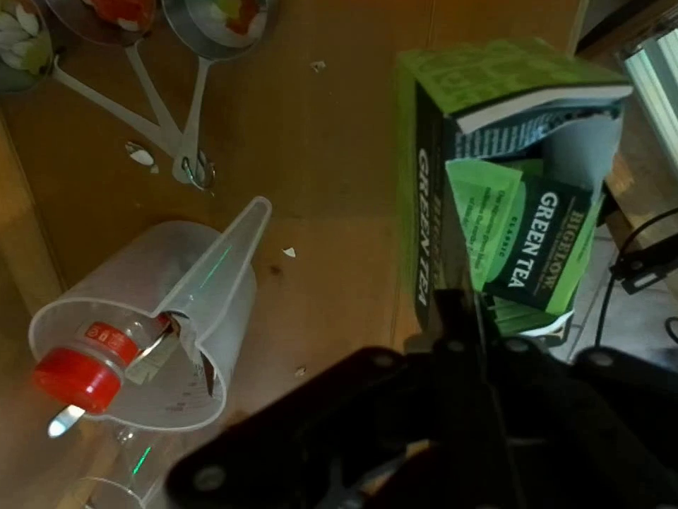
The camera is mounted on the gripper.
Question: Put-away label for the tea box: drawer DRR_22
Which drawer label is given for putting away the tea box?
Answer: The tea box should go in drawer DRR_22.

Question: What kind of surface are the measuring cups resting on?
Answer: They are resting on a brown wooden surface.

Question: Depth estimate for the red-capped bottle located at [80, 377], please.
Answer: 0.35 meters

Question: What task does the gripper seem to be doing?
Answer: Handling a box of tea bags

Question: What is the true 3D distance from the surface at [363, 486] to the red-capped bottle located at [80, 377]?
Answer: 0.30 meters

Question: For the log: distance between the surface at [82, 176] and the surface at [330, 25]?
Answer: 0.24 meters

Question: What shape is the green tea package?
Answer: A rectangular box

